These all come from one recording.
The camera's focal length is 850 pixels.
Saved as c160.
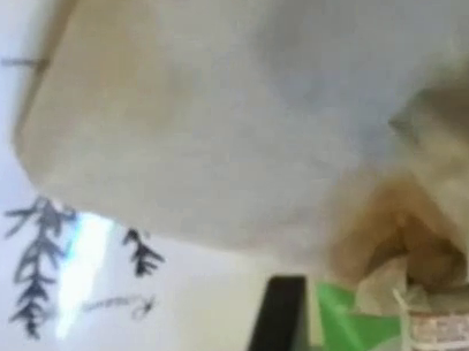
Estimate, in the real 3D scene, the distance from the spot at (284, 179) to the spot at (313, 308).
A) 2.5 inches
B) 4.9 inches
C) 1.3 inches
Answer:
A)
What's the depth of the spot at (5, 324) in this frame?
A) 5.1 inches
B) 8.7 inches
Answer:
B)
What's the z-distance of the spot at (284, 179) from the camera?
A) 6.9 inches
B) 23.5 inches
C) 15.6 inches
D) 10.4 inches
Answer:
A)
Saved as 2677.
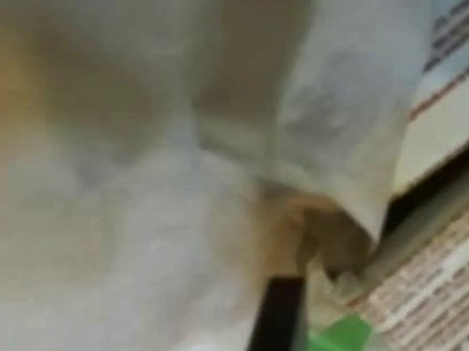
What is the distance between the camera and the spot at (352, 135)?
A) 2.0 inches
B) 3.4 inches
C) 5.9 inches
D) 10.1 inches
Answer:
C)
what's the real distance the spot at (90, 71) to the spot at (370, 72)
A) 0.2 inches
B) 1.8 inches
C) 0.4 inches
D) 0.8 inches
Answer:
B)
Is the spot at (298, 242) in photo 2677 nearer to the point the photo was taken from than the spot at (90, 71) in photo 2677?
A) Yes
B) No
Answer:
B)
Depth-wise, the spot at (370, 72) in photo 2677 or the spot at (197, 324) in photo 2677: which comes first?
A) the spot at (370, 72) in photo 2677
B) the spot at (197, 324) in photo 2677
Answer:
A)
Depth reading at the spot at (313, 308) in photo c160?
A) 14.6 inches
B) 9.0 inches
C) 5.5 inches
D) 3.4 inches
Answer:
B)
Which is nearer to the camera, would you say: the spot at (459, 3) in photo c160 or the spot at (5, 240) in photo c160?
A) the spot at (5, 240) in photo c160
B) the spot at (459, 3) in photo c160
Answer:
B)
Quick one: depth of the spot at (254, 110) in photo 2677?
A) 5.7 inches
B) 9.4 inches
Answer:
A)
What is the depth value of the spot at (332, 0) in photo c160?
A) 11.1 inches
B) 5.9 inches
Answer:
B)
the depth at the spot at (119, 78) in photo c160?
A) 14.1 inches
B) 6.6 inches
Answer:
B)
